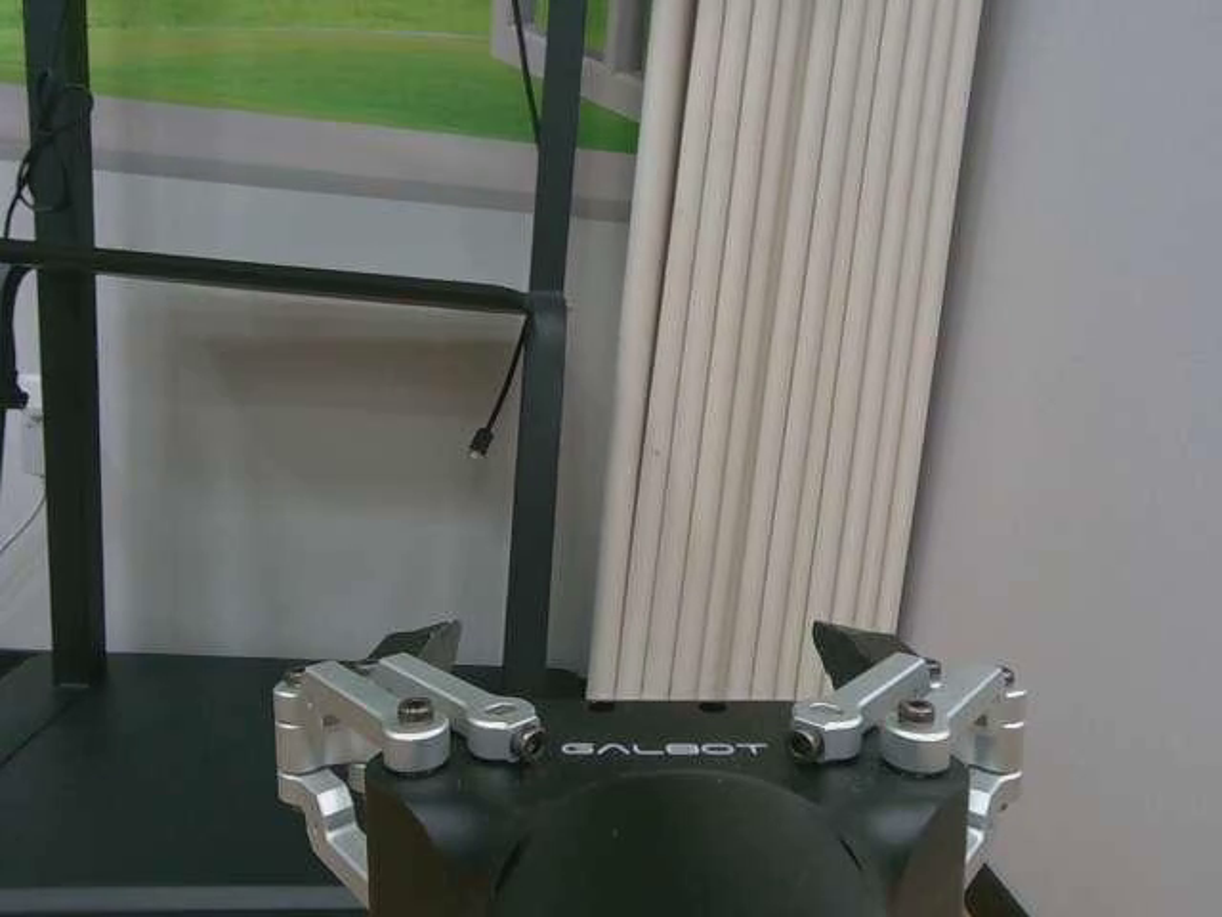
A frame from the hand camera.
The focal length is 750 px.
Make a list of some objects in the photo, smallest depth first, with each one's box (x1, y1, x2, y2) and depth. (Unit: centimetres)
- black metal frame: [0, 0, 586, 693], 64.9 cm
- white power socket: [19, 374, 46, 478], 93.7 cm

